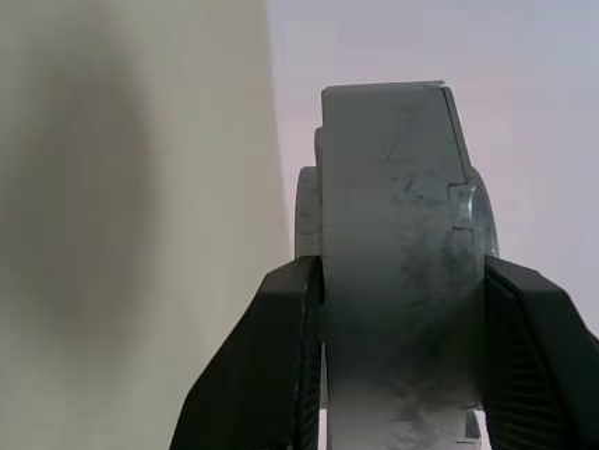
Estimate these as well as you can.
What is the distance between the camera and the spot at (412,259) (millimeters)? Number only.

85

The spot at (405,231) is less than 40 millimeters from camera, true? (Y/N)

N

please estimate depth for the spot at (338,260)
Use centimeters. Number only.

8.7

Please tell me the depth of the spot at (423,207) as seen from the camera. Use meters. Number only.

0.087

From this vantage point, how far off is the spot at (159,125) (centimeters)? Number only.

25.8

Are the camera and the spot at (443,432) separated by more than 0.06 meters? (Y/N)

Y

